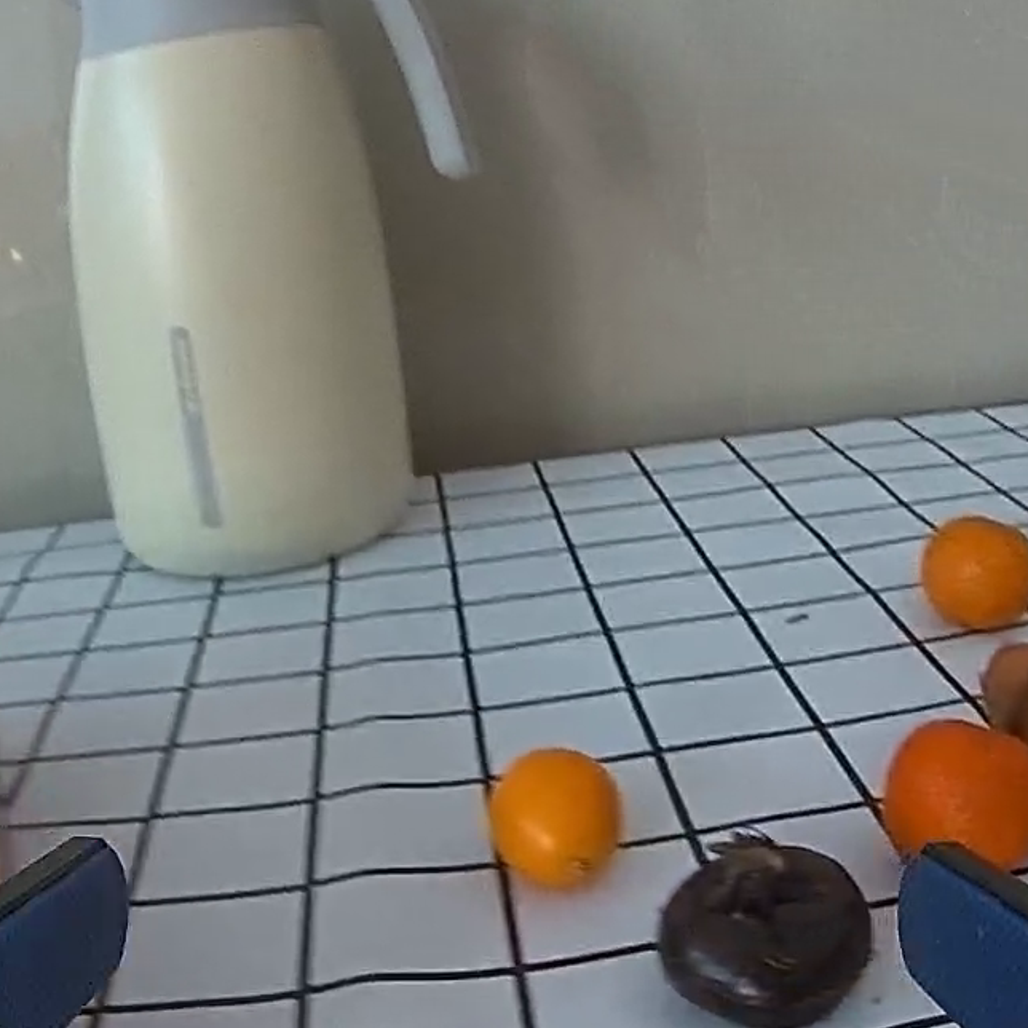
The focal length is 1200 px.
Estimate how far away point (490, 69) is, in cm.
56.0
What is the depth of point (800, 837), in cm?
28.6
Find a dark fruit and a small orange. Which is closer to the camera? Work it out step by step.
Dark fruit: pixel (768, 934), depth ~ 22.1 cm
Small orange: pixel (556, 803), depth ~ 27.0 cm
Depths: 22.1 < 27.0
Closer to the camera: dark fruit
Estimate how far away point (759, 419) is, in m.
0.63
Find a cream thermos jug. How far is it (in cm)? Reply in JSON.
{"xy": [227, 241], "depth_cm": 44.0}
